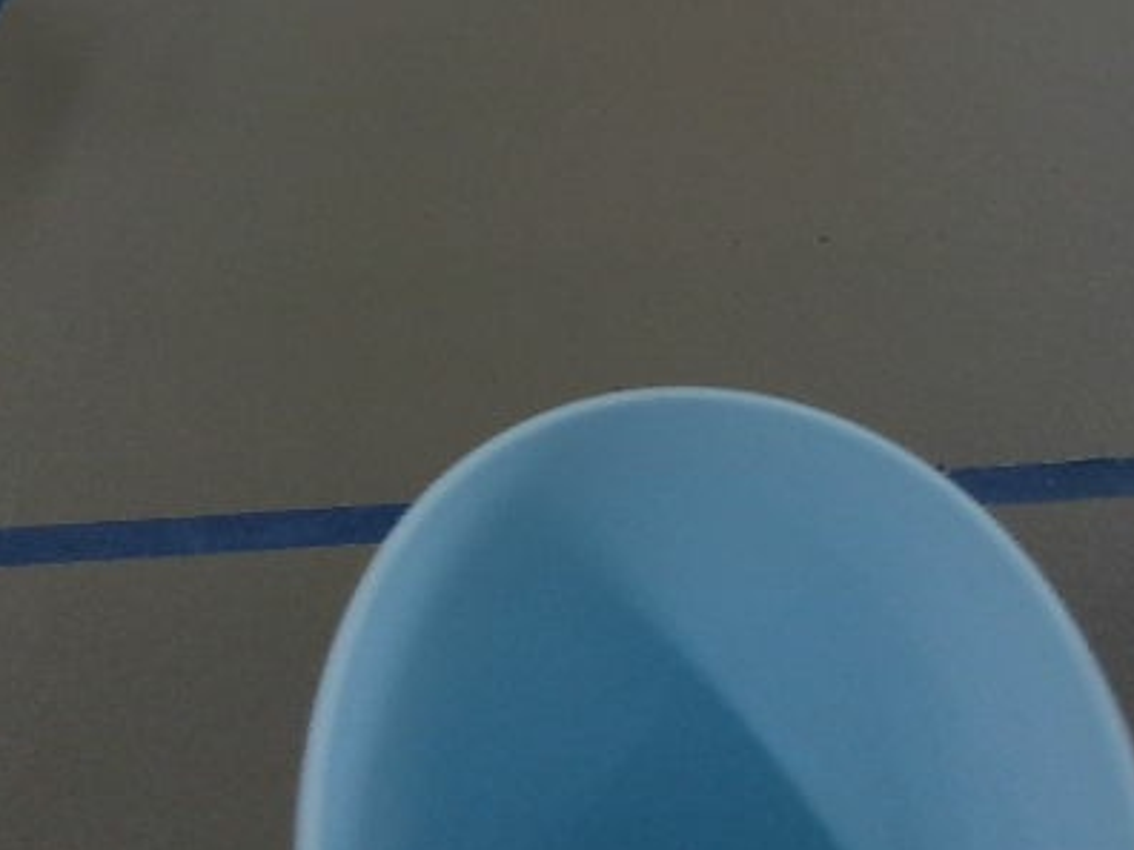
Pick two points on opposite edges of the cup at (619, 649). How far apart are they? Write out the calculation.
Physical size: about 6.6 cm
Edges: (330, 649), (1086, 649)
Apparent size = 1086 - 330 = 756 px
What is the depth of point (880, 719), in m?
0.135
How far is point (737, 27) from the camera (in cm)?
38.0
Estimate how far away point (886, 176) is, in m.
0.322
